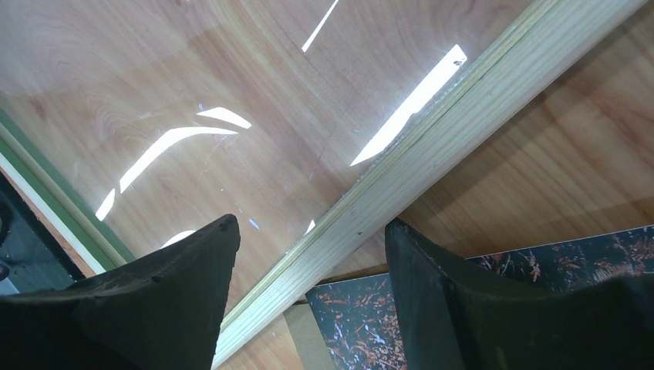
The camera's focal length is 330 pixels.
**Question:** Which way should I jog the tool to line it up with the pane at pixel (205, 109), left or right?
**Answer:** Confirmed: left.

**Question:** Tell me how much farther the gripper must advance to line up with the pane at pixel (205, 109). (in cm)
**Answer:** Something like 5.9 centimetres.

